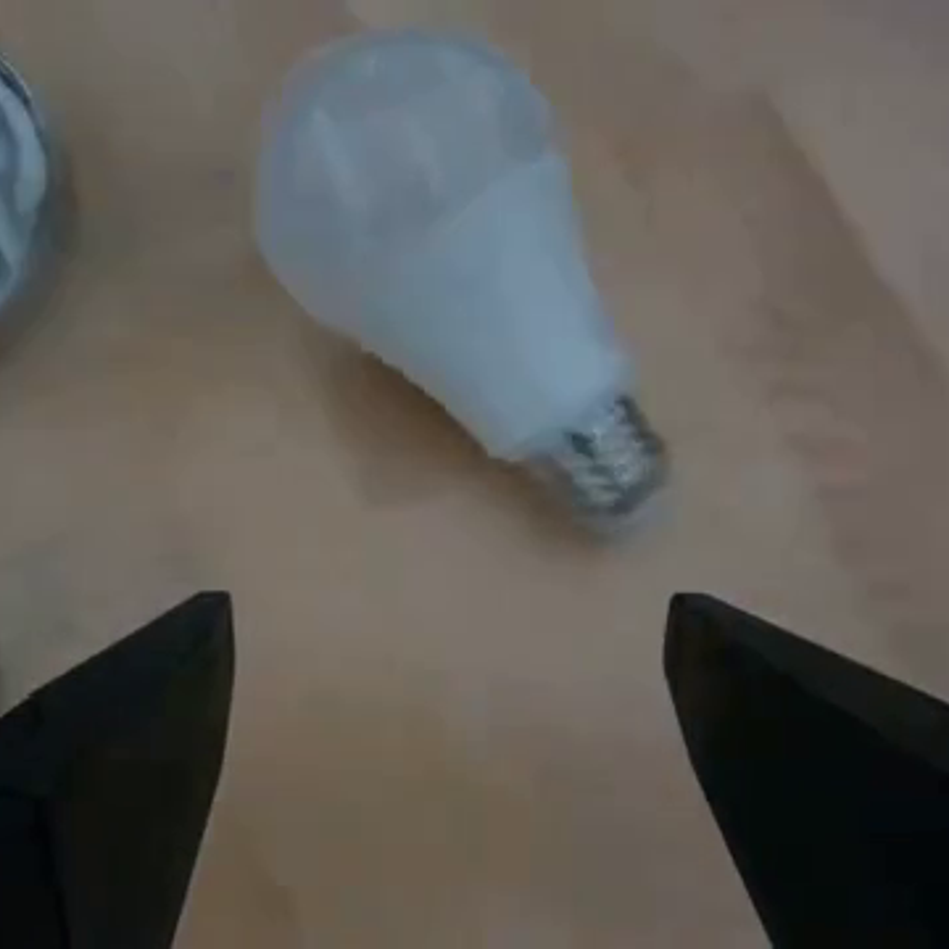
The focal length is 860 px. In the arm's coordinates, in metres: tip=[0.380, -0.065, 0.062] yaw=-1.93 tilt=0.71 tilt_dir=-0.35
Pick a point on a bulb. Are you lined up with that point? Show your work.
Bulb: pixel (417, 212)
Where the gripper would land if lowered straight down: (424, 687)
Offset right in the image ~ -0.002 m
Offset up in the image ~ 0.075 m
Image right, in the arm's axes = (cos(yaw), sin(yaw)) = (cos(-1.93), sin(-1.93)) = (-0.352, -0.936)
Image up, in the arm's axes = (-sin(yaw), cos(yaw)) = (0.936, -0.352)
Move = offset right * image right + offset up * image up = -0.002 * (-0.352, -0.936) + 0.075 * (0.936, -0.352) = (0.071, -0.025) m
Goal = tip + move = (0.380, -0.065) + (0.071, -0.025) = (0.451, -0.090) m
Length of the move = sqrt(0.071**2 + (-0.025)**2) = 0.075 m
Lined up (within 0.02 m)? 0.075 >= 0.02, so no
